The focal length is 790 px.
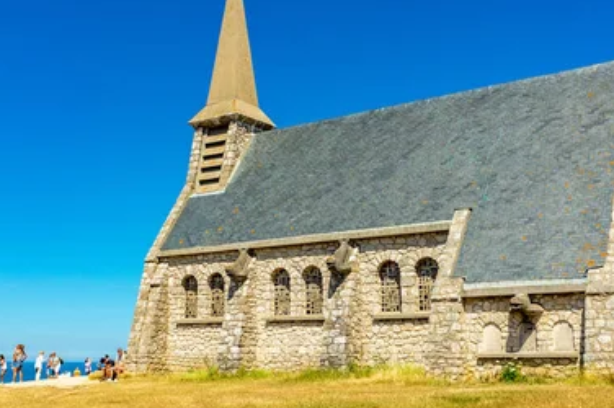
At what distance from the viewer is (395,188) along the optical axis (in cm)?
3051

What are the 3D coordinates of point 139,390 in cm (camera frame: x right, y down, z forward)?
(-558, 622, 2625)

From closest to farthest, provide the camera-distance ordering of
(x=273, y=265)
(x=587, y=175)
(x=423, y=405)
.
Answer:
1. (x=423, y=405)
2. (x=587, y=175)
3. (x=273, y=265)

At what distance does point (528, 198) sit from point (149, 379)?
53.5 ft

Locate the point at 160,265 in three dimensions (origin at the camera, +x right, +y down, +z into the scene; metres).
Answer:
(-6.61, 2.77, 35.44)

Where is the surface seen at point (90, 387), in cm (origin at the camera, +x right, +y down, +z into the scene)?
(-816, 693, 2959)

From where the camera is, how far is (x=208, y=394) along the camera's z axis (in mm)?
23585

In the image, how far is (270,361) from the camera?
3096cm

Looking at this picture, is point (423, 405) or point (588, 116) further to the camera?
point (588, 116)

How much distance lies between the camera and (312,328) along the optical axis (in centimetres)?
2997

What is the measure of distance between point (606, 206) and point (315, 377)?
35.7 feet

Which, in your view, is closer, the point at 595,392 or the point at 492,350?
the point at 595,392

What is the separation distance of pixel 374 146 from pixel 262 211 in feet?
18.3

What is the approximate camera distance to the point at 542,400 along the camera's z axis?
1682 centimetres

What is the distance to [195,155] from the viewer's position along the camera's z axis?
3972 cm

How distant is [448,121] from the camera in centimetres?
3249

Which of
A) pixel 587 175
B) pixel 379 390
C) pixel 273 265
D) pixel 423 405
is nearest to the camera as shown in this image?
pixel 423 405

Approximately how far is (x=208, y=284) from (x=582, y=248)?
52.6ft

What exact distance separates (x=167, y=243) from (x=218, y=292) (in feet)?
12.8

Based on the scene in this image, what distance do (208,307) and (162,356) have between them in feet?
10.3

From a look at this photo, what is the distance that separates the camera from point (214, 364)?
32.5 metres

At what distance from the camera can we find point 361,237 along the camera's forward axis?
2927 cm

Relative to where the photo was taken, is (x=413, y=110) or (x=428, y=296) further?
(x=413, y=110)
